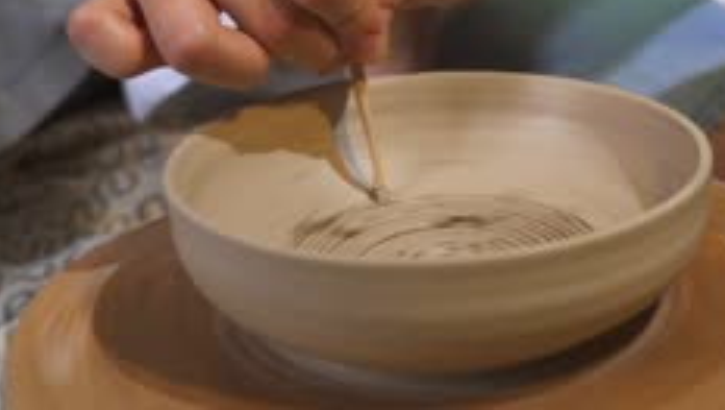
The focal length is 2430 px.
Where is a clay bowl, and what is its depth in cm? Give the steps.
Pixel: (448, 230)
Edge pixels: (173, 236), (704, 205)
Size in pixels = sqrt((704 - 173)^2 + (236 - 205)^2) = 532 px
Real size ≈ 18.4 cm
Depth = focal length * real size / size in pixels = 2430 * 18.4 / 532 = 84.0 cm
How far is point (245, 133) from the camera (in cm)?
85.3
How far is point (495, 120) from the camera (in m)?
0.887
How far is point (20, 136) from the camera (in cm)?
102.2
